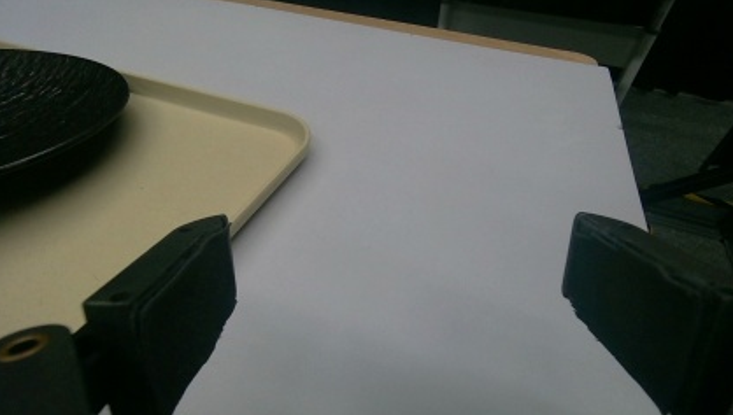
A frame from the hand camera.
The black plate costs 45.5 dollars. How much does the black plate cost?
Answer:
The black plate costs 45.5 dollars.
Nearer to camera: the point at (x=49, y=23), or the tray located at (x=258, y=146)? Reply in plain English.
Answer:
Of the two, the point at (x=49, y=23) and the tray located at (x=258, y=146), the one nearest the camera is the tray located at (x=258, y=146).
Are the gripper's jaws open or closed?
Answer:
Open
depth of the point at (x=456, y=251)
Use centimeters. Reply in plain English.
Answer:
From the lens, the point at (x=456, y=251) is about 20.5 cm away.
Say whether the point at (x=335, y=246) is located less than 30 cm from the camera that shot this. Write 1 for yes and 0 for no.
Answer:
1
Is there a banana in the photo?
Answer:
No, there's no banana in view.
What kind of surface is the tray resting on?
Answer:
A white tabletop
